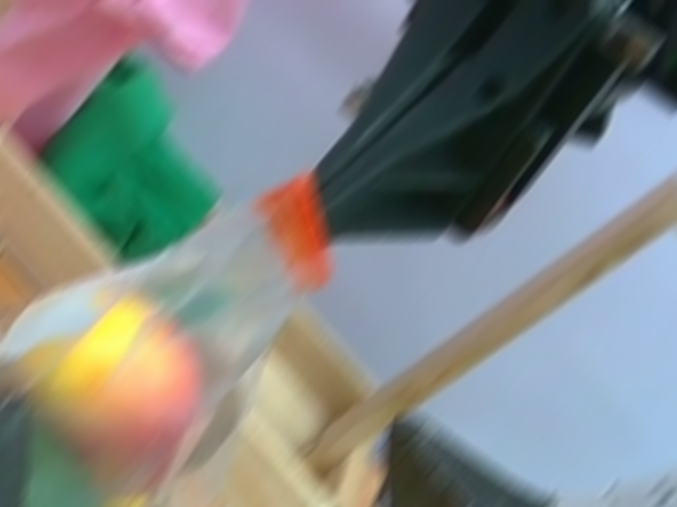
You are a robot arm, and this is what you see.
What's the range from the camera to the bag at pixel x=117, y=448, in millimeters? 244
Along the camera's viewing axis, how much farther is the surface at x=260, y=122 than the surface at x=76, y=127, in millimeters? 255
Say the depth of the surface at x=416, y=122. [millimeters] 295
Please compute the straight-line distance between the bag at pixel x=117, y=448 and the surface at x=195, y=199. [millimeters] 490
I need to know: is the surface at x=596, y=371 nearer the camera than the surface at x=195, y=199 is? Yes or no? No.
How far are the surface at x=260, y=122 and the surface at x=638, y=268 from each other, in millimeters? 367
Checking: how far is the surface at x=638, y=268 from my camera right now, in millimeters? 813
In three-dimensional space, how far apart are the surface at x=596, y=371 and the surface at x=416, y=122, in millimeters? 599
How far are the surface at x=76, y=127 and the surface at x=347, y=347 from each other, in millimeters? 376
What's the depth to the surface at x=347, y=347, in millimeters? 851
